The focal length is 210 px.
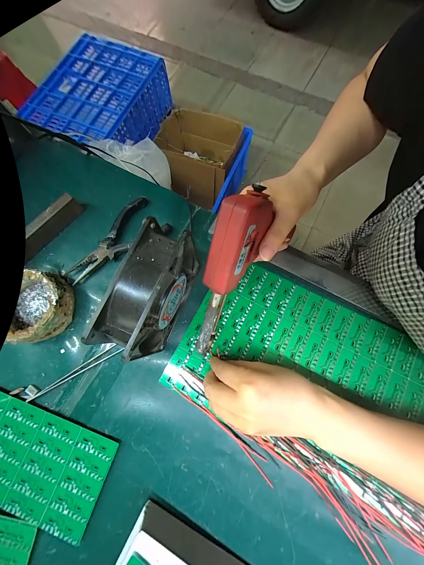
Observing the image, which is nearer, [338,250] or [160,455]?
[160,455]

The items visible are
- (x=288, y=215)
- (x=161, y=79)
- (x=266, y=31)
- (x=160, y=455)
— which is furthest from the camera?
(x=266, y=31)

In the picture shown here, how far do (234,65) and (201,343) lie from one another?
181.6cm

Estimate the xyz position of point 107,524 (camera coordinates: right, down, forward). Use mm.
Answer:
(-113, 262, 228)

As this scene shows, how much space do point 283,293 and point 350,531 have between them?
247 millimetres

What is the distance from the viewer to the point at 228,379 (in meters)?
0.202

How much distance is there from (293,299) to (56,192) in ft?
1.275

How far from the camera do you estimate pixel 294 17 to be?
1.382 metres

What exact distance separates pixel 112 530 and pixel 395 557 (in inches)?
11.57

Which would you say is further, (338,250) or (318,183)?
(338,250)

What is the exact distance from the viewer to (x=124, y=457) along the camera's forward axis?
0.244m

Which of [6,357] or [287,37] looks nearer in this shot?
[6,357]

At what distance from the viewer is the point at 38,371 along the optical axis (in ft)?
0.884

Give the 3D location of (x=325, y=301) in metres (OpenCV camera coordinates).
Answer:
(0.148, 0.024, 0.274)

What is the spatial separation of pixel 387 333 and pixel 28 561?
0.472 metres

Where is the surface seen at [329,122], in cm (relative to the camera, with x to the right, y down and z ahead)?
(14.5, -19.9, 26.0)

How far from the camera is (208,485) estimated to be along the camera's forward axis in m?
0.237

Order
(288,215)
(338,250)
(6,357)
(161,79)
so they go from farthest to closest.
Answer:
(161,79), (338,250), (6,357), (288,215)

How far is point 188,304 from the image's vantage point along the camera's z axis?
11.10 inches

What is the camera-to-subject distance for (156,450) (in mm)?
248

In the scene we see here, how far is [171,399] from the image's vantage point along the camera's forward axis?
256 millimetres

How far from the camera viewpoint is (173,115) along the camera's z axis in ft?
3.048

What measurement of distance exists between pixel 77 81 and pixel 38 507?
1.189 meters
